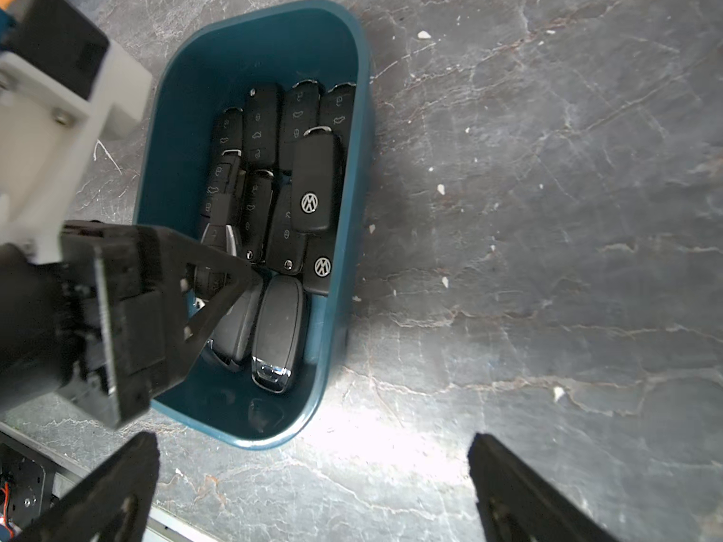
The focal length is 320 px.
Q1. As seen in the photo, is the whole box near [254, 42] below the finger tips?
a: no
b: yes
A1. a

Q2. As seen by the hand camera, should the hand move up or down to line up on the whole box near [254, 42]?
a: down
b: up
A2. b

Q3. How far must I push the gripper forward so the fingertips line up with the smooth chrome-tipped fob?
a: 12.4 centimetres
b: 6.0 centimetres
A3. a

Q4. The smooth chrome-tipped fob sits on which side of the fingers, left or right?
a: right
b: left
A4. b

